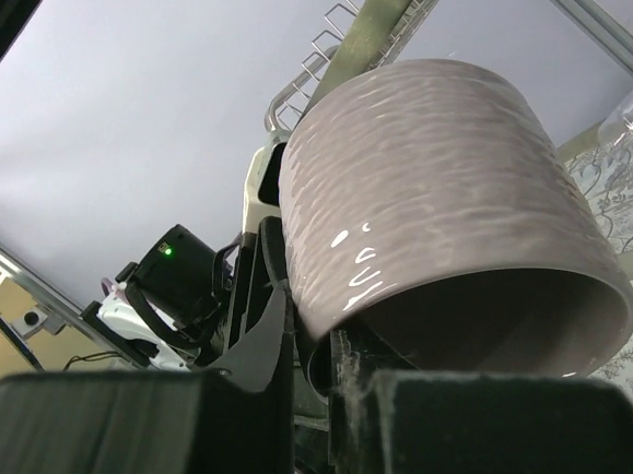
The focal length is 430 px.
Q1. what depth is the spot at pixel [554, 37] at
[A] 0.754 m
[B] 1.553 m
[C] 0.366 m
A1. A

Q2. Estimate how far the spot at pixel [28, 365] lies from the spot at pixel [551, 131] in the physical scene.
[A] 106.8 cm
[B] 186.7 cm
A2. A

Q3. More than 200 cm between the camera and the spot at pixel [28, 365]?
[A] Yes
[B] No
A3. B

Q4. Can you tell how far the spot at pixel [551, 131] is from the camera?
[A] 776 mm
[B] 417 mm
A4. A

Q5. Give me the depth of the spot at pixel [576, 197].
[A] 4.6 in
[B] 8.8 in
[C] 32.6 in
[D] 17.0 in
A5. A

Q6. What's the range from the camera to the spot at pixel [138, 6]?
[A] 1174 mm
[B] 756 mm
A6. B

